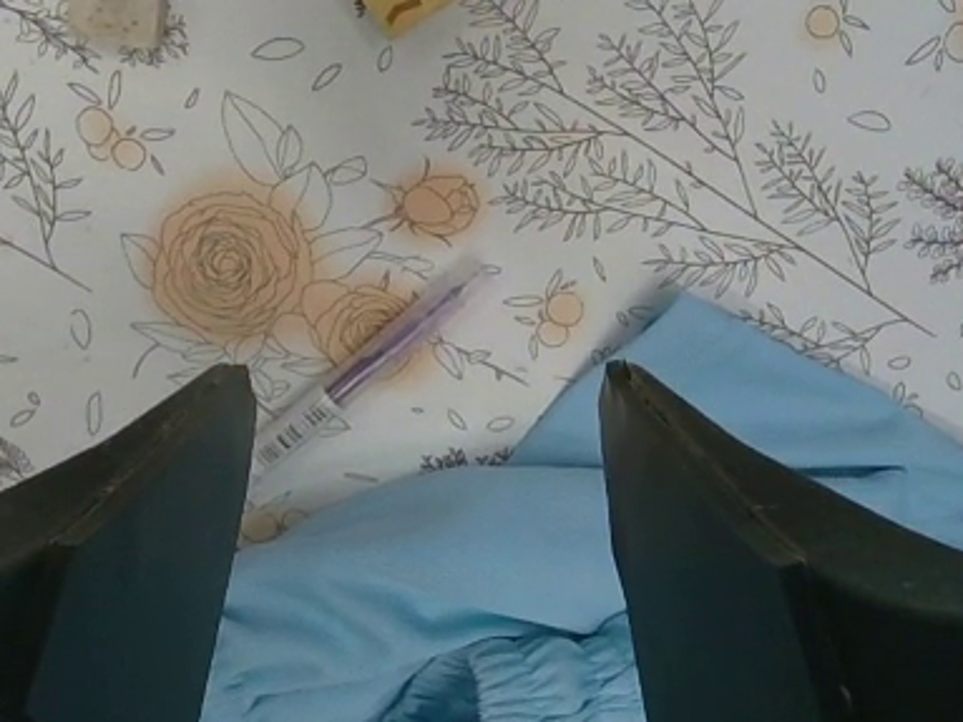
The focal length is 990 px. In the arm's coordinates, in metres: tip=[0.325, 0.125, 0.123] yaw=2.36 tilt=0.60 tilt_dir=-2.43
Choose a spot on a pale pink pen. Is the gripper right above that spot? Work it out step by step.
Pale pink pen: at (446, 295)
Going straight down, the gripper lands at: (408, 216)
Offset right in the picture ≈ 0.010 m
Offset up in the picture ≈ -0.020 m
Picture right, in the arm's axes = (cos(yaw), sin(yaw)) = (cos(2.36), sin(2.36)) = (-0.710, 0.704)
Picture up, in the arm's axes = (-sin(yaw), cos(yaw)) = (-0.704, -0.710)
Move = offset right × picture right + offset up × picture up = 0.010 × (-0.710, 0.704) + (-0.020) × (-0.704, -0.710) = (0.007, 0.021) m
Target = tip + move = (0.325, 0.125) + (0.007, 0.021) = (0.332, 0.146) m
Distance to move = √(0.007² + 0.021²) = 0.022 m
Lined up (within 0.02 m)? 0.022 ≥ 0.02, so no
